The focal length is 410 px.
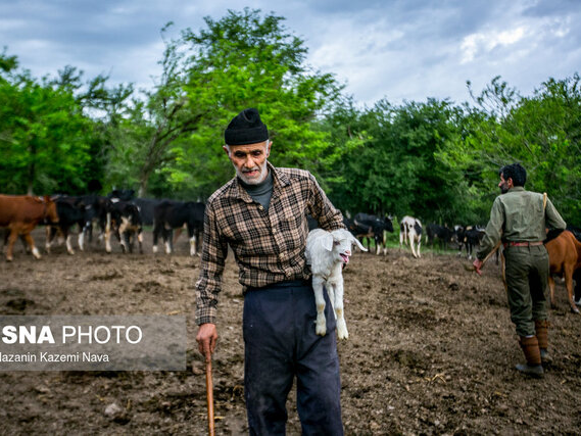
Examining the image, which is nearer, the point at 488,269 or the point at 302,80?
the point at 488,269

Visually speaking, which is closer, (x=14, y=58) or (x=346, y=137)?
(x=14, y=58)

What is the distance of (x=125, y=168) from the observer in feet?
80.8

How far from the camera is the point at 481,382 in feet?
16.6

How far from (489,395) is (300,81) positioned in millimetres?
15872

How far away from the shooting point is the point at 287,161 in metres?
17.9

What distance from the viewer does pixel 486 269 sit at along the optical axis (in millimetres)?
14574

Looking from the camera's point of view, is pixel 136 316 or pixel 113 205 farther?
pixel 113 205

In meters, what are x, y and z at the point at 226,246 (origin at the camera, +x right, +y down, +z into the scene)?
(-0.46, 0.20, 2.94)

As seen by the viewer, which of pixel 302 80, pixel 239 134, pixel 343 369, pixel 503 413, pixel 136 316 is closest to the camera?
pixel 239 134

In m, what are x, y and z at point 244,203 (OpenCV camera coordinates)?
(-0.30, -0.09, 2.71)

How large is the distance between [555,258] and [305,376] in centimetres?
786

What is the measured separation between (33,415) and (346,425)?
10.3 ft

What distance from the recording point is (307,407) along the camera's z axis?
2562 millimetres

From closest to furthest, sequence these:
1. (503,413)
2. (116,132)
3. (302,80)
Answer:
(503,413) → (302,80) → (116,132)

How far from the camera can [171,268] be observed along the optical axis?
1186cm

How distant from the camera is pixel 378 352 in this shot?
600 cm

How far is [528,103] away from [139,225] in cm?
1317

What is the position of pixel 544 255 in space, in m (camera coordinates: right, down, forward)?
(3.18, 0.47, 5.21)

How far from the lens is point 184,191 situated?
37.9 m

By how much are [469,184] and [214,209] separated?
25.0 m

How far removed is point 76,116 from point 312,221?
13.8 meters

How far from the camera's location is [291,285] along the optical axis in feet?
8.89
